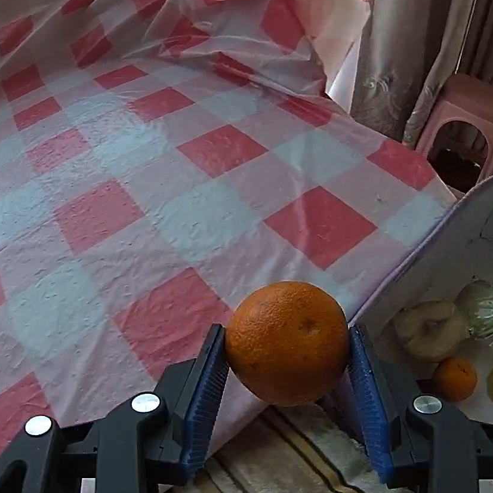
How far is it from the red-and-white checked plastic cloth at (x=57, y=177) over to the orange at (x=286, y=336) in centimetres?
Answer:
25.7 cm
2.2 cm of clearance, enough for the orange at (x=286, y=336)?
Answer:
no
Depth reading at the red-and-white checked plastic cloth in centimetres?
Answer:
25.6 cm
